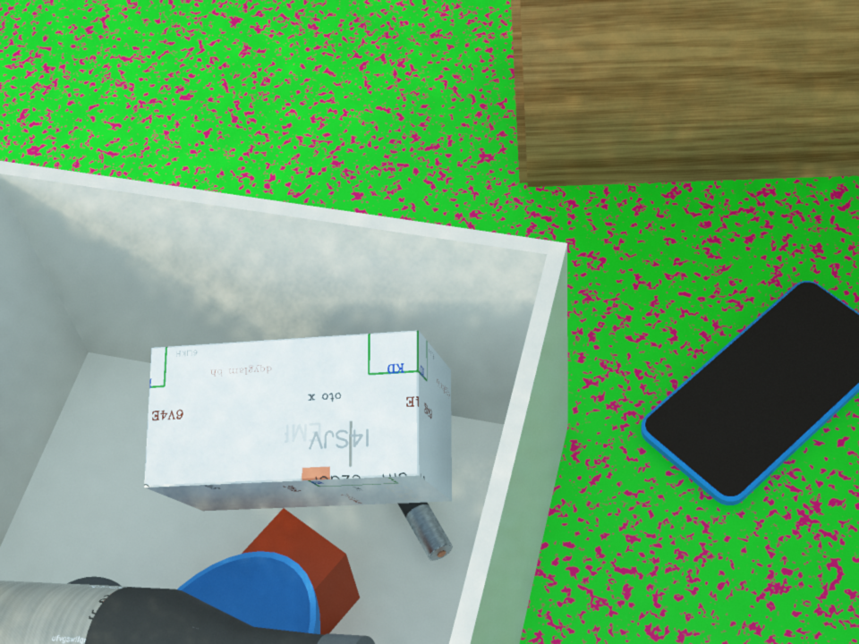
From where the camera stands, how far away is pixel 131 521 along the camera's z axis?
77.0cm

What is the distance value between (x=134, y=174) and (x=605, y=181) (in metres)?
0.31

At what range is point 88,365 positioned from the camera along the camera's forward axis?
2.729 feet

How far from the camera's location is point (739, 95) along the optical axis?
81.1 cm

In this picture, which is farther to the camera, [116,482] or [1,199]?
[116,482]

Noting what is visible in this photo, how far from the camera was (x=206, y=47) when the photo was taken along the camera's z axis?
0.98 m

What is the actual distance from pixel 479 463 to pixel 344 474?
0.16 meters

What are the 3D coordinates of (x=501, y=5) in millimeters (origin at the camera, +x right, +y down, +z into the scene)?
(51, -224, 980)

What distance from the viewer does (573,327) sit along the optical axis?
821 mm

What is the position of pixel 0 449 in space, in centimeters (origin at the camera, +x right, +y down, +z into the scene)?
(-23.3, 6.9, 75.1)

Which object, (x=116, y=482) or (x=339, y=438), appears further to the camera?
(x=116, y=482)

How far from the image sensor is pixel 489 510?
1.871ft

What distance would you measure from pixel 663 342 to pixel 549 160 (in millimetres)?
139

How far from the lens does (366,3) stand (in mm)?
993

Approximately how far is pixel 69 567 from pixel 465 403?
0.772 feet

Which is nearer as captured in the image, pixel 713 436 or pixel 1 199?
pixel 1 199

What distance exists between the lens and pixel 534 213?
872 millimetres
